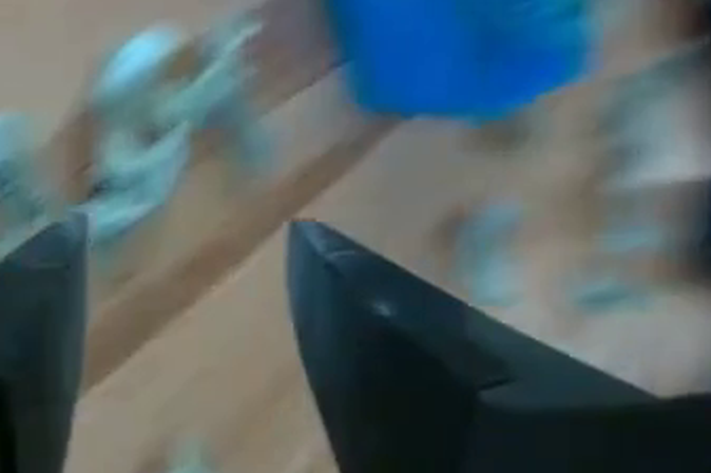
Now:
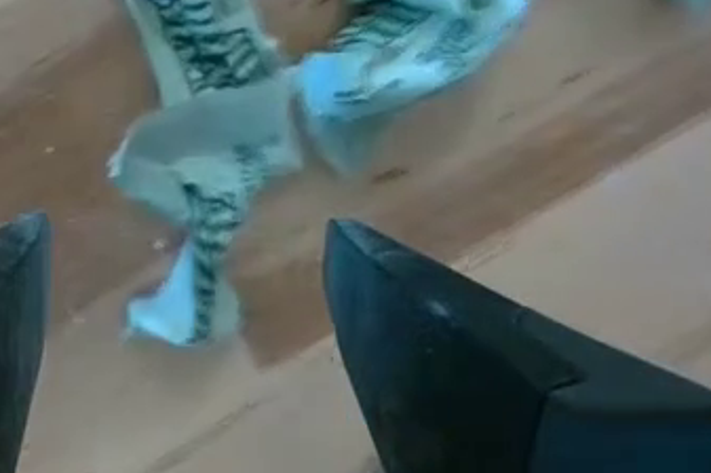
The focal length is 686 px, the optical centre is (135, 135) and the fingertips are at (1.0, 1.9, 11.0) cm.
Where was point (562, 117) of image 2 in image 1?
[206, 239]
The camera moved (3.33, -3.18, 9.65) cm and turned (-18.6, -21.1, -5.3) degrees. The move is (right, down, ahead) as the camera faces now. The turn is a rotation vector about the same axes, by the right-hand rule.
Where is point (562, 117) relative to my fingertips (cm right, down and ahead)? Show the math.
Same point in image 1: (206, 239)
Lens distortion: small
Without the rotation = (206, 239) rotated by (18.6, 21.1, 5.3) degrees = (487, 31)
Disparity in y = 31 - 117 = -86 px
Pixels from centre = 31 - 135 = -104 px
Depth = (focal length * move down - pixels from centre * move ahead) / disparity = (686 * (-3.18) - (-104) * 9.65) / (-86) = (-2181.48 - (-1003.6)) / (-86) = -1177.88 / (-86) = 13.7 cm
Right of the camera = (x - centre x) * depth / focal length = (562 - 135) * 13.7 / 686 = 8.5 cm
Down from the camera = (y - centre y) * depth / focal length = (117 - 135) * 13.7 / 686 = -0.4 cm
From the fingertips = (right, down, depth) - fingertips = (8.5, -0.4, 13.7) - (1.0, 1.9, 11.0) = (7.5, -2.3, 2.7) cm
Would the fingertips close on that exact spot? no
